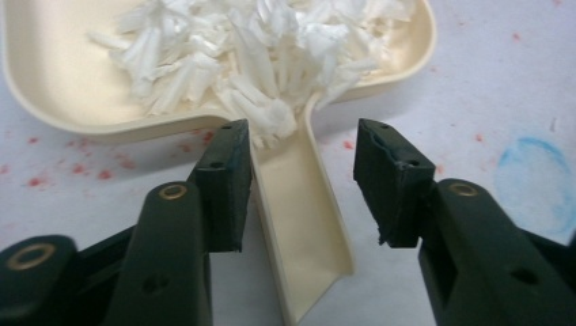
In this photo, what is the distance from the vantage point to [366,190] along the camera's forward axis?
101mm

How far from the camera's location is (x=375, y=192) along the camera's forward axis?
0.310ft

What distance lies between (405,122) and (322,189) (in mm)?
54

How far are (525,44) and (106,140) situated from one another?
22.0 centimetres

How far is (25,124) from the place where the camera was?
0.118 meters

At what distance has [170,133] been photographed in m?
0.123

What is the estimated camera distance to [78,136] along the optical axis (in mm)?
119

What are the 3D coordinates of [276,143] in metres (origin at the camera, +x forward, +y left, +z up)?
(0.128, 0.005, 0.009)

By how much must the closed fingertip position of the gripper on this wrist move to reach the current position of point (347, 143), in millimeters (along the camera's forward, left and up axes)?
(27, -22, 4)

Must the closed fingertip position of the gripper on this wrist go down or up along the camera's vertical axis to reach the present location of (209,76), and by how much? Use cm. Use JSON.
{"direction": "up", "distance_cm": 3.3}

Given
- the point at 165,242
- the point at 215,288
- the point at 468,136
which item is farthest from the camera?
the point at 468,136

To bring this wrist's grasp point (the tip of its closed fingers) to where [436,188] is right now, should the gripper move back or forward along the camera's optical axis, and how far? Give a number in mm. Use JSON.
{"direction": "back", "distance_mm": 31}

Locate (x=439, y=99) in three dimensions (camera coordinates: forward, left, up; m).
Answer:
(0.148, -0.076, 0.032)

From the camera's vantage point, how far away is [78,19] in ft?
0.434

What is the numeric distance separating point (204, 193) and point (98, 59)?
0.314 feet

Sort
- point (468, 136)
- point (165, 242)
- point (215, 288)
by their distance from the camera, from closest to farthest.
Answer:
point (165, 242), point (215, 288), point (468, 136)

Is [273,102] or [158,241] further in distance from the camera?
[273,102]

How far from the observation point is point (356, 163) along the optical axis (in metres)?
0.107

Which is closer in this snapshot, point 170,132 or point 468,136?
point 170,132

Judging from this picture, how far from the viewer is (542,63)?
6.44 inches

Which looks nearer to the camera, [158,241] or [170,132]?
[158,241]

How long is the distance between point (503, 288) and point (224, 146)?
0.239 feet

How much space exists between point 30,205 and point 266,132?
0.310 feet

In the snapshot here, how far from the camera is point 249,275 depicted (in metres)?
0.114

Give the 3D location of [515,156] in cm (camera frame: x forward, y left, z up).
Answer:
(14.6, -11.3, 0.3)

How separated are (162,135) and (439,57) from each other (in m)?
0.143

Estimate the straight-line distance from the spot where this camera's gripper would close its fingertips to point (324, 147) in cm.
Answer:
2.7
